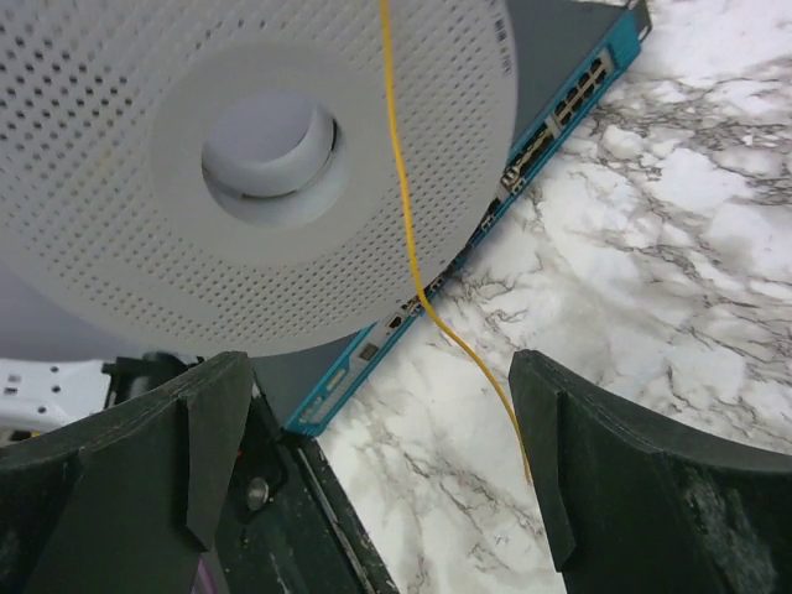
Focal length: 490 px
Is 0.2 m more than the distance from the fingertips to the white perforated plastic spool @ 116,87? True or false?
true

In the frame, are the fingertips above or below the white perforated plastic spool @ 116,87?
below

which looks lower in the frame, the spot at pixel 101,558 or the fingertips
the spot at pixel 101,558

